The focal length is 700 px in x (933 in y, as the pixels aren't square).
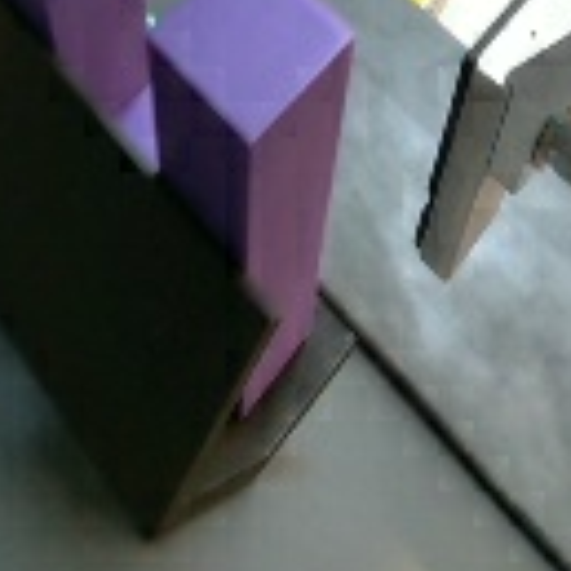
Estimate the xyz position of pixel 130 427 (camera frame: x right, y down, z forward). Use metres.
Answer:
(-0.035, 0.024, 0.158)

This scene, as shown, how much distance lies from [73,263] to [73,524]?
0.152 feet

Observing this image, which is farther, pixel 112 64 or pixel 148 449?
pixel 112 64

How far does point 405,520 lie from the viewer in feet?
0.865

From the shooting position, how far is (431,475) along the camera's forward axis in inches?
12.56

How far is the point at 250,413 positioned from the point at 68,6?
0.101 metres

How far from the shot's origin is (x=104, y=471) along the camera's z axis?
0.161 meters

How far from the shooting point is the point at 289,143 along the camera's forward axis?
0.452ft

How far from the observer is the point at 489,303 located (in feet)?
1.292

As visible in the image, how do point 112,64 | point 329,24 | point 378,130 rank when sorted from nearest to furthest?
point 329,24 < point 112,64 < point 378,130

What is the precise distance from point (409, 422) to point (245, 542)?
182 millimetres

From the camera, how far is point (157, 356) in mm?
155

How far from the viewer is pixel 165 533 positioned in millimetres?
162

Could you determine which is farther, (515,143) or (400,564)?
(400,564)

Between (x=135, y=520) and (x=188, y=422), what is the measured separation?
2.2cm

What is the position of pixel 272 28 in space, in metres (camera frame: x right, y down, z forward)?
(-0.003, -0.038, 0.136)

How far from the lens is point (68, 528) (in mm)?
142

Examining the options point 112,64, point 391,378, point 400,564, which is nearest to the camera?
point 112,64

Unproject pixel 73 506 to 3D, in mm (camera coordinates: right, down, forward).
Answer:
(-45, 35, 147)

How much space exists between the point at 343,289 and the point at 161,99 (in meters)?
0.255

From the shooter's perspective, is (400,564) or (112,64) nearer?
(112,64)

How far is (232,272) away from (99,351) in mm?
37

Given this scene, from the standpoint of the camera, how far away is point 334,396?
1.001 feet
